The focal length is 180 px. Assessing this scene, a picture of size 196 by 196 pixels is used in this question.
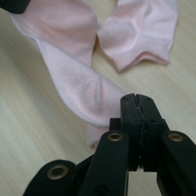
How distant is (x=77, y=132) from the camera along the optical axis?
0.169m

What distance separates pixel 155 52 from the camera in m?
0.183

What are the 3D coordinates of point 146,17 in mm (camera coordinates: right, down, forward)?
(58, -97, 207)

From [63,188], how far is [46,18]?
0.497 feet

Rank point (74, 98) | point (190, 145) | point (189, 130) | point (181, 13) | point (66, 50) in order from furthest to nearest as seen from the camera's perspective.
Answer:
point (181, 13) → point (66, 50) → point (189, 130) → point (74, 98) → point (190, 145)

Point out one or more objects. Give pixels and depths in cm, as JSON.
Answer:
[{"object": "strip", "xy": [78, 86], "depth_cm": 9.7}]

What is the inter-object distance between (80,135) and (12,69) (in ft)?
0.322

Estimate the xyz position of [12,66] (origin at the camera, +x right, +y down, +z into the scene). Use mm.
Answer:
(-86, -32, 193)

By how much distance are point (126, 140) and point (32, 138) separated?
0.126m

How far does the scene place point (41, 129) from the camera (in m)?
0.171

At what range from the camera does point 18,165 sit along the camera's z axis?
0.532ft

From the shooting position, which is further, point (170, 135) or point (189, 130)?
point (189, 130)

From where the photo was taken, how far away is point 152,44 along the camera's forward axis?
0.185 m

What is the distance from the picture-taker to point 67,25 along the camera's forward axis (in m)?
0.174

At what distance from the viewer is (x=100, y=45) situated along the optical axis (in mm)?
191

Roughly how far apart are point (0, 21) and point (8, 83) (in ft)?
0.257

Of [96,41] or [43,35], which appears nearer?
[43,35]

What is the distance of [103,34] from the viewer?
184mm
